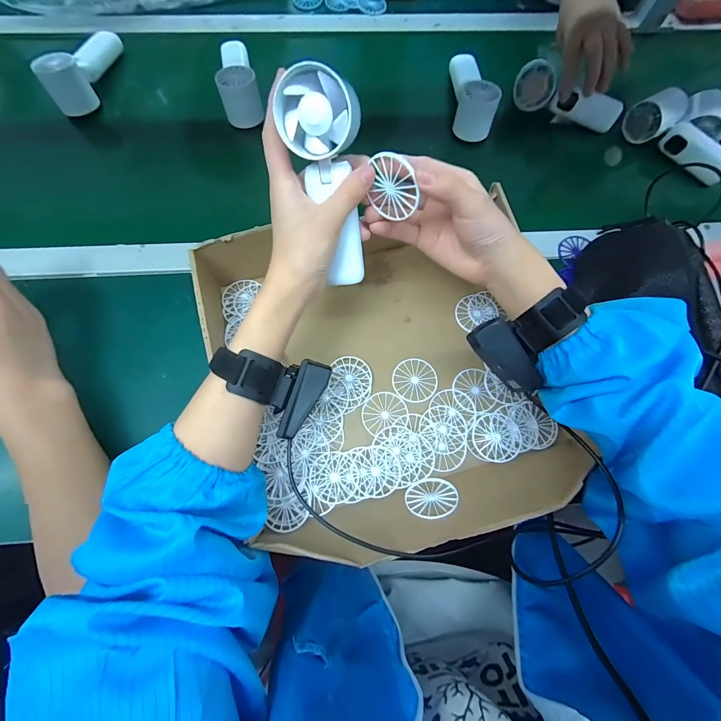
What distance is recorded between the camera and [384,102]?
1.020m

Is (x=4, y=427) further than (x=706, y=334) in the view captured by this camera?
No

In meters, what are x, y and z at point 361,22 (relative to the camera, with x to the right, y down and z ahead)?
(0.002, -0.585, 0.594)

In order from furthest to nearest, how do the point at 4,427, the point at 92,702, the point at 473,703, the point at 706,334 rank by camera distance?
the point at 706,334 > the point at 4,427 > the point at 473,703 > the point at 92,702

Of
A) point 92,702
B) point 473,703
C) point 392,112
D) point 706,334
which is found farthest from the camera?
point 392,112

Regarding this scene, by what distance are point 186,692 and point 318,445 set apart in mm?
208

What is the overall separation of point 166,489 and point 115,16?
2.524ft

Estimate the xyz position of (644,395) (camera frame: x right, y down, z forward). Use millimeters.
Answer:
(202, 25, 244)

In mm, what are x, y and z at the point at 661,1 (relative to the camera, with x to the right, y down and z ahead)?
(487, -583, 556)

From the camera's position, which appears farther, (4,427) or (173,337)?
(173,337)

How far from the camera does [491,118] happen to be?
488 mm

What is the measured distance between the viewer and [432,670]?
11.13 inches

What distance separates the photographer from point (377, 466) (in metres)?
0.359

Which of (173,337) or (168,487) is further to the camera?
(173,337)

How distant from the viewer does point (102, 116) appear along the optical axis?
0.532 metres

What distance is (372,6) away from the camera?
59.9 cm

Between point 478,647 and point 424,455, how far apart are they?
0.189 metres

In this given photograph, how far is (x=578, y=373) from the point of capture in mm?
263

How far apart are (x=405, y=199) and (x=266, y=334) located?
152mm

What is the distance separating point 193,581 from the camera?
212 millimetres

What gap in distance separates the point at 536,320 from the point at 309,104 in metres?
0.238

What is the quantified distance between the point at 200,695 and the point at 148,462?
0.137m

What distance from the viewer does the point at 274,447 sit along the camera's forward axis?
14.02 inches
